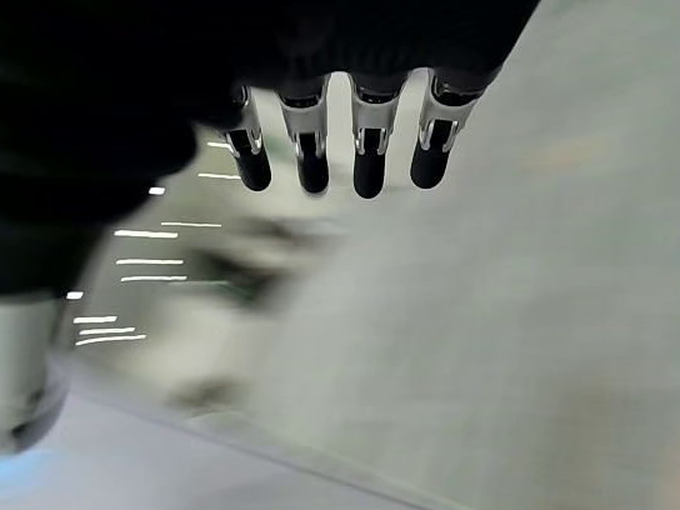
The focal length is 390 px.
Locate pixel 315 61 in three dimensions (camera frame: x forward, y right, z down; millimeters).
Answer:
(74, -4, -35)

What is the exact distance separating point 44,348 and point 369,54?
0.671 ft

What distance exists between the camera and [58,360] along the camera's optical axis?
0.206 m

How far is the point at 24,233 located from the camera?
0.125 metres

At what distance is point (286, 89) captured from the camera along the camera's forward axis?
0.089 m

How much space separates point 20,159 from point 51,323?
0.321 ft

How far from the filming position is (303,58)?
0.072 meters

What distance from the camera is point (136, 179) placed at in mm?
99

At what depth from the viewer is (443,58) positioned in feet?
0.253

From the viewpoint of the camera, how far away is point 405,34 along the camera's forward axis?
70 mm

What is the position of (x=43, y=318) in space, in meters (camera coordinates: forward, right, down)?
(0.168, -0.129, 0.028)

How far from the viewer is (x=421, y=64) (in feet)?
0.256

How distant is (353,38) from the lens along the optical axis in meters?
0.070

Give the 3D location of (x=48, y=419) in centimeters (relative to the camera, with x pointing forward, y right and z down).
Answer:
(23.3, -18.0, 10.1)

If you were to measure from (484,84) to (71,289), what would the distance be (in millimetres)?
169
